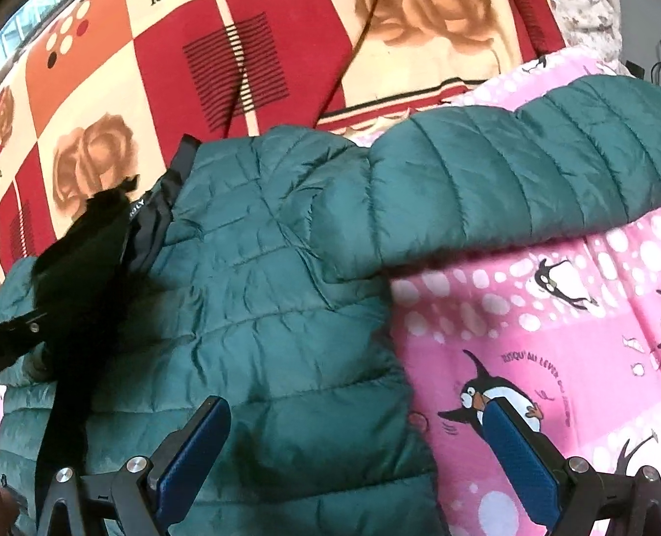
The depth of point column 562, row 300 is sixteen centimetres.
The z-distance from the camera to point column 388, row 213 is fifteen centimetres.
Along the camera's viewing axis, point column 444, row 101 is twenty-nine centimetres out.
